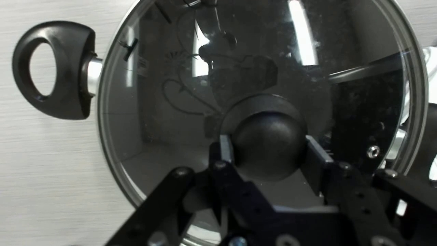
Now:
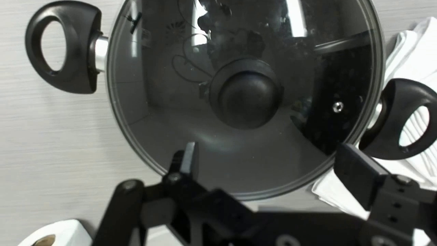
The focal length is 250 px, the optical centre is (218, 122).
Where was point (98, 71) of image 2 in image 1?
[91, 95]
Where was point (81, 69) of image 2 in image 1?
[72, 94]
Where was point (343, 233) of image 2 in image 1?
on the gripper
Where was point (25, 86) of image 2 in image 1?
[22, 108]
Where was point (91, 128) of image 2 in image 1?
[89, 151]
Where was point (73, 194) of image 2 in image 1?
[70, 220]
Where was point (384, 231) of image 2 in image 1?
on the gripper
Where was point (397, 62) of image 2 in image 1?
hidden
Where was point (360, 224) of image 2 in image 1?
on the gripper
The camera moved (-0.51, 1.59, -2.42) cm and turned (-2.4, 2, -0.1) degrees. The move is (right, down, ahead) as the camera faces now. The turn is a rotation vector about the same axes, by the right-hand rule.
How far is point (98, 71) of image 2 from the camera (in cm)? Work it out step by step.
Same point in image 1: (91, 95)
Lens distortion: small
Corrected for the turn = (91, 95) rotated by (2.4, -2, 0.1) degrees = (79, 84)
Shift in x = 79 - 98 = -19 px
Pixels from centre = 79 - 218 = -139 px
Depth = (focal length * move right - pixels from centre * move ahead) / shift = (250 * (-0.51) - (-139) * (-2.42)) / (-19) = (-127.5 - 336.38) / (-19) = -463.88 / (-19) = 24.4 cm
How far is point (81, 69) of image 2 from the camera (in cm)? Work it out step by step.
Same point in image 1: (72, 94)
Lens distortion: small
Corrected for the turn = (72, 94) rotated by (2.4, -2, 0.1) degrees = (59, 82)
Shift in x = 59 - 81 = -22 px
Pixels from centre = 59 - 218 = -159 px
Depth = (focal length * move right - pixels from centre * move ahead) / shift = (250 * (-0.51) - (-159) * (-2.42)) / (-22) = (-127.5 - 384.78) / (-22) = -512.28 / (-22) = 23.3 cm
